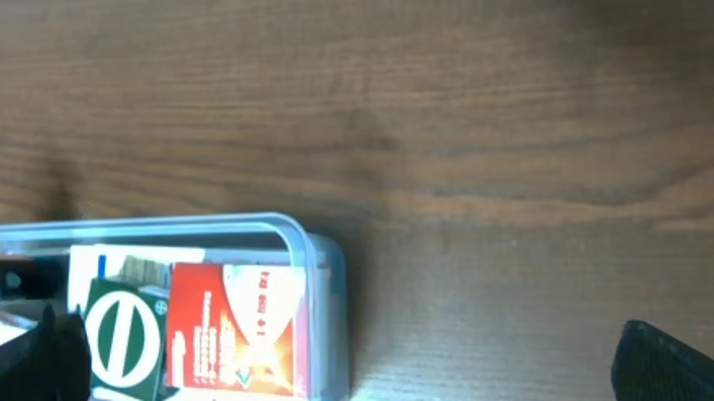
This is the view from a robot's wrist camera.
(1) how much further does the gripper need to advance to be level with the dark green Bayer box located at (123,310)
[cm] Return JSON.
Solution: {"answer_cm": 18.3}
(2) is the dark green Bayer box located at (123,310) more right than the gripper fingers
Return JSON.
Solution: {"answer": false}
